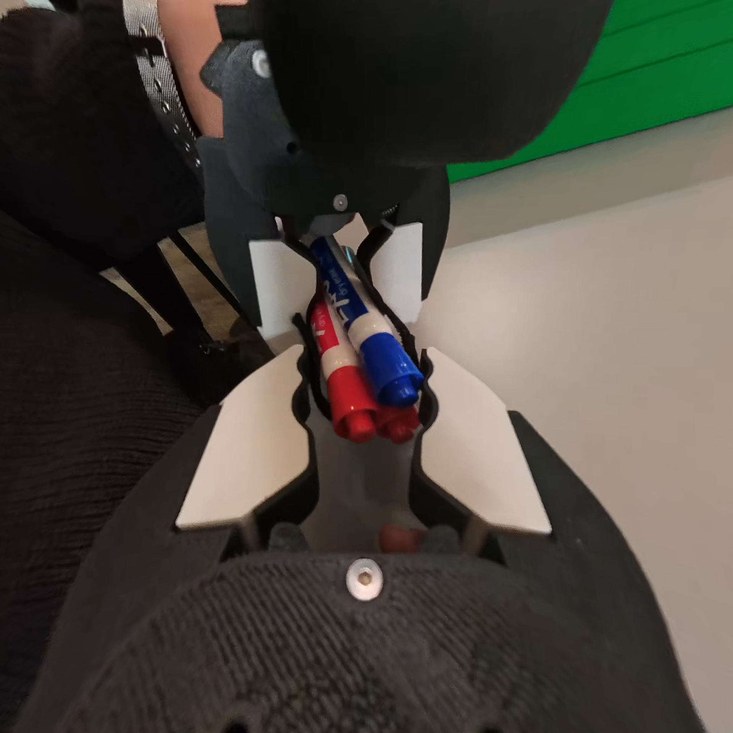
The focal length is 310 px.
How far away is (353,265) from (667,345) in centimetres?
18.1

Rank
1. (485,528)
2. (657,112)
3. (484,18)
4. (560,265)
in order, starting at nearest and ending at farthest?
(484,18)
(485,528)
(560,265)
(657,112)

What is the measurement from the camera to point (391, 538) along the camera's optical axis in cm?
12.0

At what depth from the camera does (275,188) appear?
0.354 ft

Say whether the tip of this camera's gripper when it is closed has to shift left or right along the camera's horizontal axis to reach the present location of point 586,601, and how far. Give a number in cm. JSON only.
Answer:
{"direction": "right", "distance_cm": 3.7}

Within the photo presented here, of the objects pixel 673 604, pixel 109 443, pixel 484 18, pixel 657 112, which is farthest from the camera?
pixel 657 112

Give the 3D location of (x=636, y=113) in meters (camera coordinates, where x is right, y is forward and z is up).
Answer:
(0.219, 0.250, 0.206)

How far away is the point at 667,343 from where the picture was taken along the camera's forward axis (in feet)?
0.568

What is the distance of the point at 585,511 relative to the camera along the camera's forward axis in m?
0.066

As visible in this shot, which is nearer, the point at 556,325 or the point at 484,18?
the point at 484,18

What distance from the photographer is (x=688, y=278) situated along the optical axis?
7.49 inches

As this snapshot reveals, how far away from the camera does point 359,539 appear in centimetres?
15.5

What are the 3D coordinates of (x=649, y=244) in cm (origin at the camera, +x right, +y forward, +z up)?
(19.2, 20.8, 8.3)

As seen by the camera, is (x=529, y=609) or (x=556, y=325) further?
(x=556, y=325)

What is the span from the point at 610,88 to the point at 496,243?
14.2cm

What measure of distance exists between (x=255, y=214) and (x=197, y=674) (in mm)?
125

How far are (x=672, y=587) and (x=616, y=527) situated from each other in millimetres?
112

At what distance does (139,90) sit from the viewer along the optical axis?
0.158 metres

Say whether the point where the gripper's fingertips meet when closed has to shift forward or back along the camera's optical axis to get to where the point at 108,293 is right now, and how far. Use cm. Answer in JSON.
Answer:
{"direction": "forward", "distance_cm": 8.7}

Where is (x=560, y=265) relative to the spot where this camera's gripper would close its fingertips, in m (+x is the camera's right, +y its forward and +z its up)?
(0.135, 0.069, 0.064)

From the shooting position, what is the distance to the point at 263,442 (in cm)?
8.0

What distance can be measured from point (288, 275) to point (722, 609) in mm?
218

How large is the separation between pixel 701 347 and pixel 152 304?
19.10 inches

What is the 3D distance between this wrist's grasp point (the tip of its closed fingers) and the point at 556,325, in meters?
0.129

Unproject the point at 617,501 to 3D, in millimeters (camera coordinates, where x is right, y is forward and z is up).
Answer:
(116, 142, -63)

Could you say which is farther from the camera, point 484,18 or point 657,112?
point 657,112

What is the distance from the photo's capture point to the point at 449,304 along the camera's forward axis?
8.54 inches
